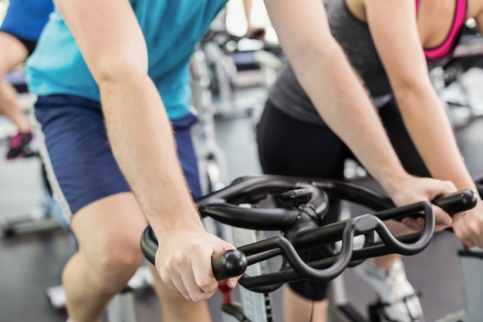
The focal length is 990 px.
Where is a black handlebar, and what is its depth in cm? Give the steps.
Pixel: (305, 226)
Edges: (143, 238), (474, 203)
Apparent size = √((474 - 143)² + (238 - 203)²) = 333 px
Physical size ≈ 52.5 cm
Depth = focal length · physical size / apparent size = 990 · 52.5 / 333 = 156.1 cm
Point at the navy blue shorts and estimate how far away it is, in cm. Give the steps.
Pixel: (93, 149)
Edges: (42, 132), (198, 175)
Apparent size = √((198 - 42)² + (175 - 132)²) = 162 px
Physical size ≈ 33.3 cm
Depth = focal length · physical size / apparent size = 990 · 33.3 / 162 = 203.5 cm
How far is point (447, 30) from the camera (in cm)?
208.4
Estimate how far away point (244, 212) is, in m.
1.558
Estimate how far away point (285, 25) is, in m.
1.894
